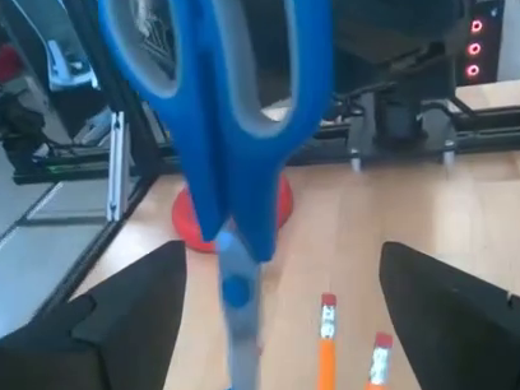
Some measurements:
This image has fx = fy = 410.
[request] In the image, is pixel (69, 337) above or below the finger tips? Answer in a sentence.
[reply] In the image, pixel (69, 337) is below the finger tips.
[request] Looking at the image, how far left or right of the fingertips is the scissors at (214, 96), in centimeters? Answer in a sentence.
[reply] The arm's lateral step to align the jaws with the scissors at (214, 96) is 1.9 cm to the left.
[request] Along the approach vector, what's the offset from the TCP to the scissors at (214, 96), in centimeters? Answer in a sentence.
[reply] Along the gripper's pointing direction, the scissors at (214, 96) lies ahead of the fingertips by 0.5 cm.
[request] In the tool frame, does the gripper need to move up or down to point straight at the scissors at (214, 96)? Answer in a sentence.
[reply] For pointing at the scissors at (214, 96), the required vertical shift in the gripper frame is up.
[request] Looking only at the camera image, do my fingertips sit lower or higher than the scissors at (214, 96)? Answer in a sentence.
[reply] The fingertips are lower in the camera image.
